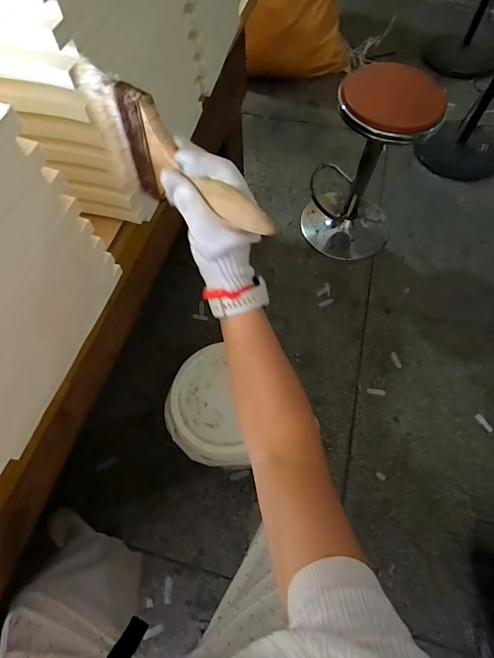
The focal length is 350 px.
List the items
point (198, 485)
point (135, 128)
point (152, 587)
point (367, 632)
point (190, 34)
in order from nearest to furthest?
point (367, 632), point (135, 128), point (190, 34), point (152, 587), point (198, 485)

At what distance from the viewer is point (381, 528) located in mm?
1015

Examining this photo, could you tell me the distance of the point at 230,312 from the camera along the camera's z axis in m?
0.349

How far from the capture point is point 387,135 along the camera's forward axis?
0.996 m

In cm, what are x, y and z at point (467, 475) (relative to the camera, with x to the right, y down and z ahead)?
(67.5, 44.9, 106.4)

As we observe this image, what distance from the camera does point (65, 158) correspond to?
0.409 m

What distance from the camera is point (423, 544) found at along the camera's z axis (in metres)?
1.002

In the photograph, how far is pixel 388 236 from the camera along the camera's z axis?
4.731 feet

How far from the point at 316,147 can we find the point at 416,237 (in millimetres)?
724

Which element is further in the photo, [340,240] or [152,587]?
[340,240]

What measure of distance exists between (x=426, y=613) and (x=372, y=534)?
0.209 meters

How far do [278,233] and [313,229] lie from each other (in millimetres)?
159

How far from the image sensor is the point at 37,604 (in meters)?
0.594

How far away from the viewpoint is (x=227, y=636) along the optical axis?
50.2 cm

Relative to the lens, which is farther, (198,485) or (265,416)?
(198,485)

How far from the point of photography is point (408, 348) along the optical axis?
127.0cm

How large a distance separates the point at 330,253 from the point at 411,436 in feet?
2.587

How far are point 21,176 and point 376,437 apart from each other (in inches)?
45.59

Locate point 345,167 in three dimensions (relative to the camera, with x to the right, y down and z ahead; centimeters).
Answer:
(49.5, -81.5, 175.5)

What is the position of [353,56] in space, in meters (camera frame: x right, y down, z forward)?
(0.585, -1.494, 1.904)

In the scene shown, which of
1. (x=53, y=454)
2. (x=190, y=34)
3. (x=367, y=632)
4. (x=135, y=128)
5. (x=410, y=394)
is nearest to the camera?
(x=367, y=632)

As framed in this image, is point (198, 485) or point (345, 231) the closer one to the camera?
point (198, 485)

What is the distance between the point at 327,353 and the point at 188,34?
960 mm
